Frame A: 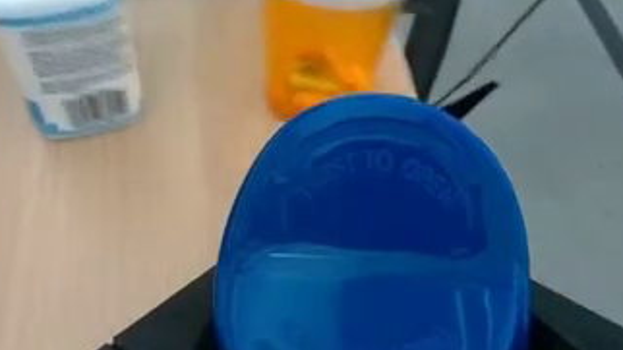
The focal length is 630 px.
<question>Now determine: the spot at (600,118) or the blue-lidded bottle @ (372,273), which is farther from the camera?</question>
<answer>the spot at (600,118)</answer>
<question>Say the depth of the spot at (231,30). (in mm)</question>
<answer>252 mm</answer>
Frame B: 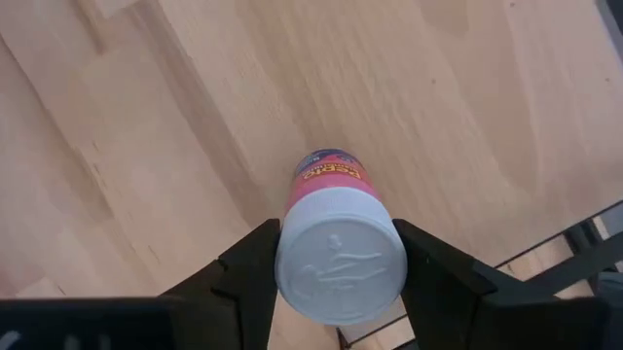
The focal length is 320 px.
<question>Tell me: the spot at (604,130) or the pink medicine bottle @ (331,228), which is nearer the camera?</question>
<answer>the pink medicine bottle @ (331,228)</answer>
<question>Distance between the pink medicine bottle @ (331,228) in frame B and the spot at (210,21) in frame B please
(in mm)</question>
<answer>132 mm</answer>
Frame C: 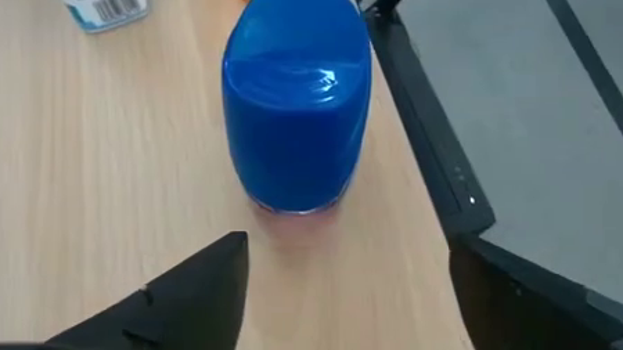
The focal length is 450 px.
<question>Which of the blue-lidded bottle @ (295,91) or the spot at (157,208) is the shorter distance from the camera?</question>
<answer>the blue-lidded bottle @ (295,91)</answer>
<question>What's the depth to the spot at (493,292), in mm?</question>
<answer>86 mm</answer>
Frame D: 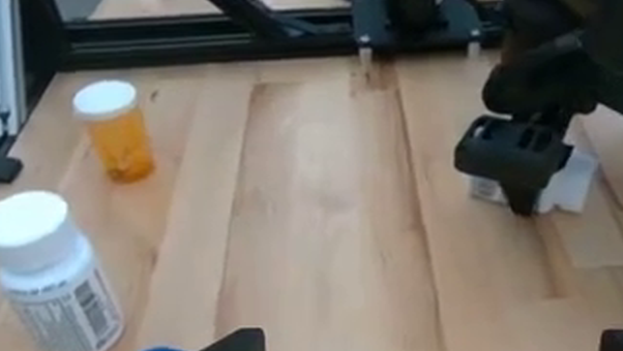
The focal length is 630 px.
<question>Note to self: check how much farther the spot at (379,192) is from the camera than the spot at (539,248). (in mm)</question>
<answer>62 mm</answer>
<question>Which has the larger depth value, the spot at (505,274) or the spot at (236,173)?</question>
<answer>the spot at (236,173)</answer>
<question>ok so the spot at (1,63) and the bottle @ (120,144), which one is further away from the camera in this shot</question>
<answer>the spot at (1,63)</answer>
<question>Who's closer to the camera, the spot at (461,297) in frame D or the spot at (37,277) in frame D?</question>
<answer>the spot at (37,277) in frame D</answer>
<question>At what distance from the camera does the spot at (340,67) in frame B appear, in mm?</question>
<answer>163 mm</answer>
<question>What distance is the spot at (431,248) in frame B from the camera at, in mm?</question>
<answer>81 mm</answer>
